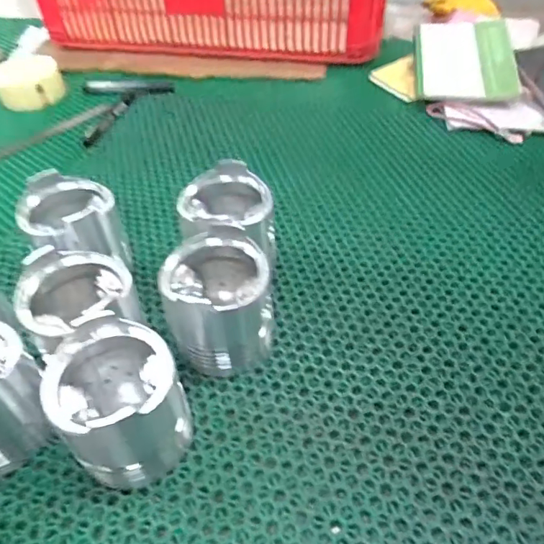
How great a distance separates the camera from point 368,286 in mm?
481

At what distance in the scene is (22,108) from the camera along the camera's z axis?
0.751 meters

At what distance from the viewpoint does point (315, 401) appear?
1.302 ft

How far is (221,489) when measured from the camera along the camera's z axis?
13.83 inches

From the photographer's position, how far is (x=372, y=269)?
49.7cm

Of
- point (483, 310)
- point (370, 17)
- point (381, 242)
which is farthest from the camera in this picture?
point (370, 17)

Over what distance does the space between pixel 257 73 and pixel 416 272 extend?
1.572 feet

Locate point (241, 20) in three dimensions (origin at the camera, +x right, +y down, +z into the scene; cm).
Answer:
(-4.9, -40.1, 78.8)

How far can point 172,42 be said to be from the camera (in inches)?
33.01

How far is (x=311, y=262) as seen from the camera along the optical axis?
1.659 ft

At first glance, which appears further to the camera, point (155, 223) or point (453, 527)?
point (155, 223)

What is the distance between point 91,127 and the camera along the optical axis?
0.700 meters

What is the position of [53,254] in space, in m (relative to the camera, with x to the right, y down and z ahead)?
(-0.173, -0.014, 0.392)

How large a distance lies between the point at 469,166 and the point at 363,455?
40.8cm

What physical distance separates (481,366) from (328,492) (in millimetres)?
169

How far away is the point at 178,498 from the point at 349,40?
68.8 centimetres

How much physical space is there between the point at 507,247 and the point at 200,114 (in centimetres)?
45.2

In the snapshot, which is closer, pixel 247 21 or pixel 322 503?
pixel 322 503

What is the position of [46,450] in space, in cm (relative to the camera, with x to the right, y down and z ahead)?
(-17.0, 13.4, 37.2)

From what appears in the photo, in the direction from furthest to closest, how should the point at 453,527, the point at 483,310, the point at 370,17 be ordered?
1. the point at 370,17
2. the point at 483,310
3. the point at 453,527

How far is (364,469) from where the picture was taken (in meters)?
0.358

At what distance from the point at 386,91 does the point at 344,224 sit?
317 millimetres

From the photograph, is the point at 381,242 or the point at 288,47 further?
the point at 288,47
